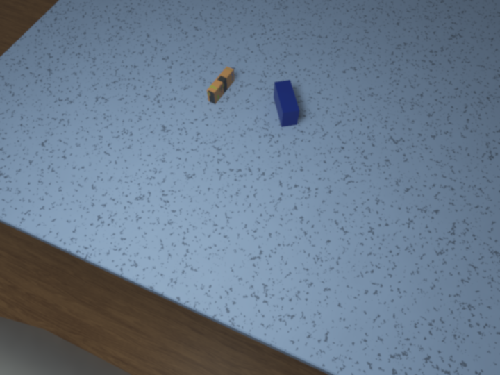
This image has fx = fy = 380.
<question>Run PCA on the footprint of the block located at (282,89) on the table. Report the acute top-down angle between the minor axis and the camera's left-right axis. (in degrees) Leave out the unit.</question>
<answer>9</answer>
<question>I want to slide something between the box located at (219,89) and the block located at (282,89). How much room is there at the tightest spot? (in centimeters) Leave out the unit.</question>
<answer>7.8</answer>
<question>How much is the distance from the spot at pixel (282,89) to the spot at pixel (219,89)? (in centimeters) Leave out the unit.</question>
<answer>10.7</answer>
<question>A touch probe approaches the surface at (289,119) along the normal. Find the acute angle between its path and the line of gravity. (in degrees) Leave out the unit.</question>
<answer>90</answer>
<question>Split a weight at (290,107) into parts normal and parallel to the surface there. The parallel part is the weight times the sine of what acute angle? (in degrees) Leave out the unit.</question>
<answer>0</answer>
